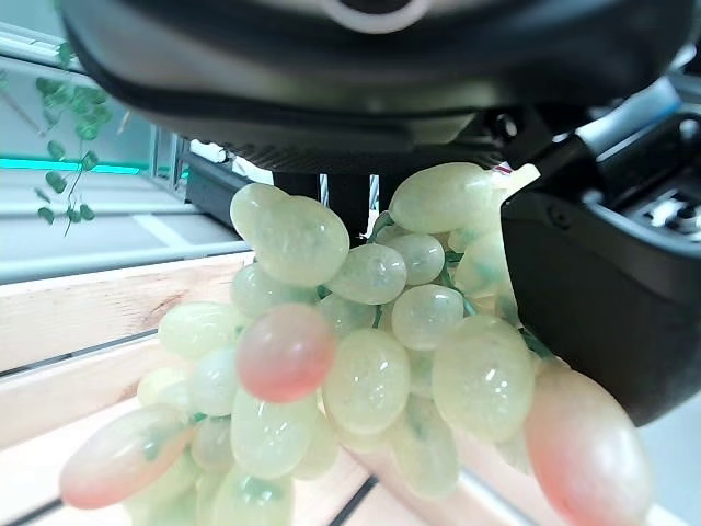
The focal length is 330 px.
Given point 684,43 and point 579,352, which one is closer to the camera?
point 684,43

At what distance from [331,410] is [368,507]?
0.841ft

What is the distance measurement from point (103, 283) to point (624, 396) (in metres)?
0.298

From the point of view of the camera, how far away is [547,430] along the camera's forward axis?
0.221ft

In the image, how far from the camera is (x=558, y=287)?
6.5cm

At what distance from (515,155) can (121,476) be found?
11.0 cm

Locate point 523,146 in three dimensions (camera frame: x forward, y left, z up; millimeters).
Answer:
(60, -28, 23)

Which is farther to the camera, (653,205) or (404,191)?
(404,191)

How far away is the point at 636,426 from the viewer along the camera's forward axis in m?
0.067

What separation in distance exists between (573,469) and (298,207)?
3.07 inches

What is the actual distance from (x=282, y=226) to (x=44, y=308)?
23.9cm

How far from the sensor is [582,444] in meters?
0.063

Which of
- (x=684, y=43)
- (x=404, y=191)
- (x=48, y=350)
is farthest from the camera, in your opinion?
(x=48, y=350)

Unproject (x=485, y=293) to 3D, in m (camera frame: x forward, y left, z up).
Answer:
(0.095, -0.034, -0.006)

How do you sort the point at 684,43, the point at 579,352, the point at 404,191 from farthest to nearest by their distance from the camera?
the point at 404,191 → the point at 579,352 → the point at 684,43

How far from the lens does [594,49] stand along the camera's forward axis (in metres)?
0.043

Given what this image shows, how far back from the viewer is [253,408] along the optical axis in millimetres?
77

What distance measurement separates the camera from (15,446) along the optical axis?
23.6 cm

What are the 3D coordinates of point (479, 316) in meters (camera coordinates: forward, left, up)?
(0.086, -0.029, -0.011)

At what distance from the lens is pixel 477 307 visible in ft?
0.324

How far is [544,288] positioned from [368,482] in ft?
0.972

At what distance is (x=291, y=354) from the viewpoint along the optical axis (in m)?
0.072

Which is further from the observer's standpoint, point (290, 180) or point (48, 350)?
point (48, 350)
